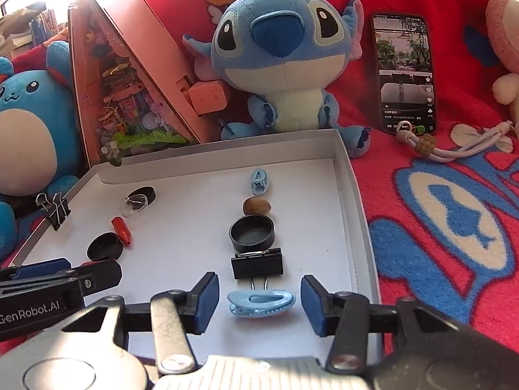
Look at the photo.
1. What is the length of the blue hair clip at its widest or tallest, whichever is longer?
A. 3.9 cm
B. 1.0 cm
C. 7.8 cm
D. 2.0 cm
A
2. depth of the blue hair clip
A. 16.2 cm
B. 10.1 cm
A
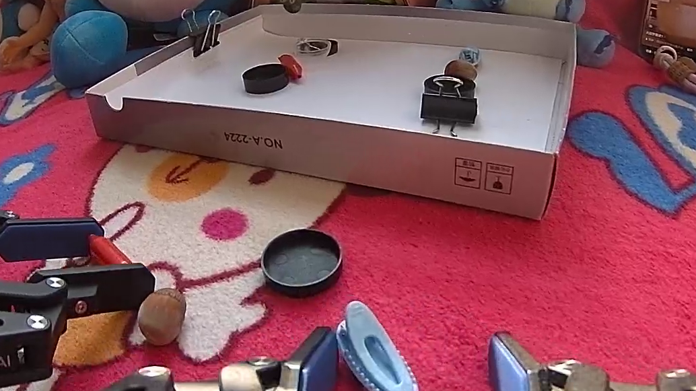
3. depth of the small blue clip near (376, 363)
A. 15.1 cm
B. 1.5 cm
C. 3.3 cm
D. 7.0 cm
A
